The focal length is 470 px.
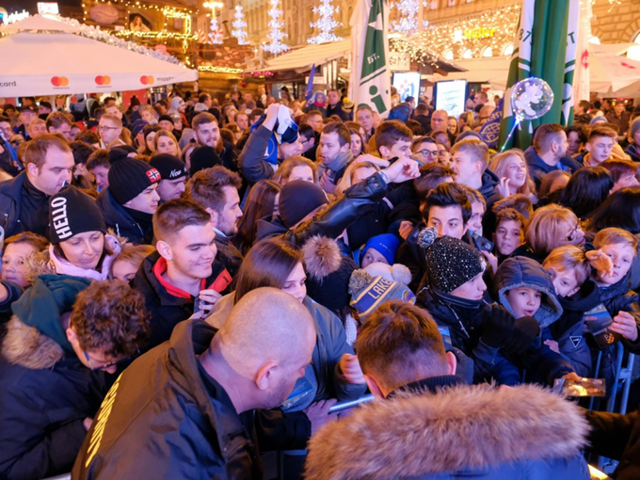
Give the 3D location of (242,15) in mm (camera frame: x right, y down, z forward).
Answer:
(-8878, -25704, 54036)

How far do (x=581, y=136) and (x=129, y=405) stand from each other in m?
7.37

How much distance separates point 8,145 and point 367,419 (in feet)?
24.2

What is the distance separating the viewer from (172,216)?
269cm

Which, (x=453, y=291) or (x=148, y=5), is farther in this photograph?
(x=148, y=5)

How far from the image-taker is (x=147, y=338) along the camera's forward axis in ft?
7.17

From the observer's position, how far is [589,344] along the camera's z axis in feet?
10.1

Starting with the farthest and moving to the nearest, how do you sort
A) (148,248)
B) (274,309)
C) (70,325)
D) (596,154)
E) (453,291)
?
(596,154) → (148,248) → (453,291) → (70,325) → (274,309)

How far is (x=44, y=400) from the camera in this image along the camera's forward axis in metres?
2.06

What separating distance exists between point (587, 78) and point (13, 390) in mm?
8741

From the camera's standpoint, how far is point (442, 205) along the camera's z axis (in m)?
3.18

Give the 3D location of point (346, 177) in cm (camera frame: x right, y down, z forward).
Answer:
(23, -53, 395)

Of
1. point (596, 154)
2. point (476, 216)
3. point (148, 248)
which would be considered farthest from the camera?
point (596, 154)

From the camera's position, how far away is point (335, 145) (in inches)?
210

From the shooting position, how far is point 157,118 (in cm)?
1052

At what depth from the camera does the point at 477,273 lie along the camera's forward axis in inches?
99.4

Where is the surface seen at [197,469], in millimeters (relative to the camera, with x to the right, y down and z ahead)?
(-358, 669, 1380)

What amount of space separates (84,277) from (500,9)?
33.3 m

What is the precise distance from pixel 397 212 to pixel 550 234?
1163 millimetres

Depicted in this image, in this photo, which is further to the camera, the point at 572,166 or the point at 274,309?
the point at 572,166

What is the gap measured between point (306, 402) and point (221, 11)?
64.3 m

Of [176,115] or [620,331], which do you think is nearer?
[620,331]

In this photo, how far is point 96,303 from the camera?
6.58 feet
